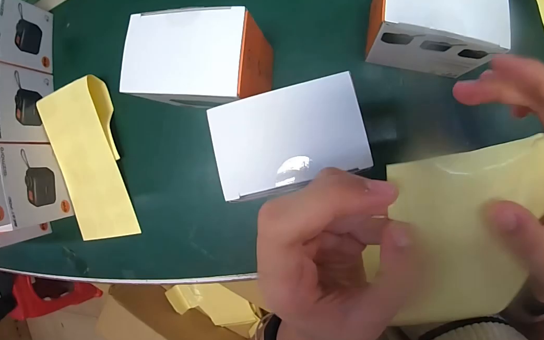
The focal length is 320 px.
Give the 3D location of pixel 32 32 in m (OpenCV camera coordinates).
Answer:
(-0.343, -0.172, 0.325)

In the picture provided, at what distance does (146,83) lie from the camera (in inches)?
8.36

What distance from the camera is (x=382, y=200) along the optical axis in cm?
10.0

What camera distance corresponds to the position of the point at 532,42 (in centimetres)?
25.8

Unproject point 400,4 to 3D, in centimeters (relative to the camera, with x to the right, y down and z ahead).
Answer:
(8.2, -10.5, 17.4)

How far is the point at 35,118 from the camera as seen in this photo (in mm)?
329

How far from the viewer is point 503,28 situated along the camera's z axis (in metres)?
0.165

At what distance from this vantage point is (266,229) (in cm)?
10.4

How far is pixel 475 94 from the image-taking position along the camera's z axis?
12.8 cm

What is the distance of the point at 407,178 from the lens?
111 millimetres

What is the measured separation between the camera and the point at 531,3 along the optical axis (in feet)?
0.814

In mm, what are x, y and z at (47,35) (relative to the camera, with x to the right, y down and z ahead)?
(-331, -175, 348)
